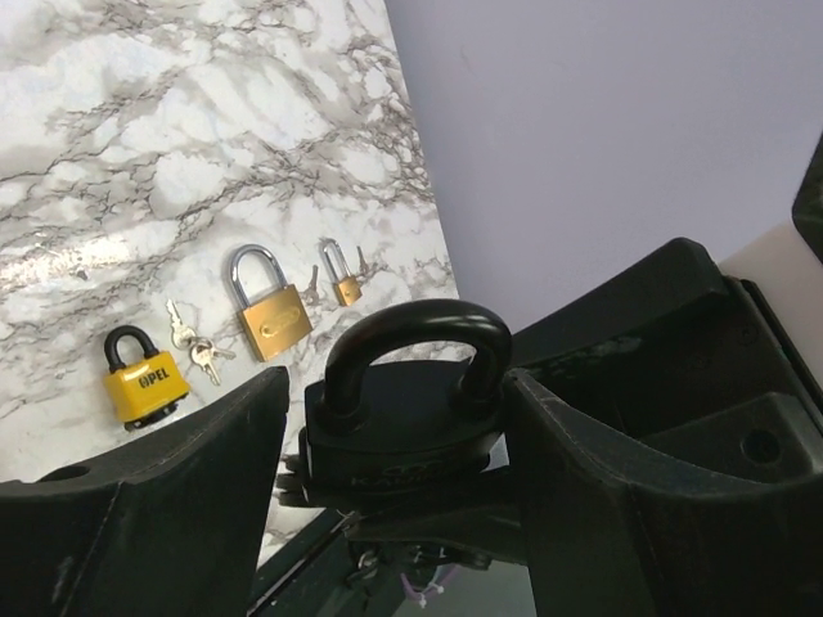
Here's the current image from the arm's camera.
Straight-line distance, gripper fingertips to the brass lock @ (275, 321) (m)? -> 0.334 m.
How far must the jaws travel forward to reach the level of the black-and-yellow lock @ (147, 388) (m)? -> 0.100 m.
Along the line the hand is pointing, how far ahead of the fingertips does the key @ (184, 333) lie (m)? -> 0.165 m.
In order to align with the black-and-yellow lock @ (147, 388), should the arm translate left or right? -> Left.
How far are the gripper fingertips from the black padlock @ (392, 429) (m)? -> 0.026 m.
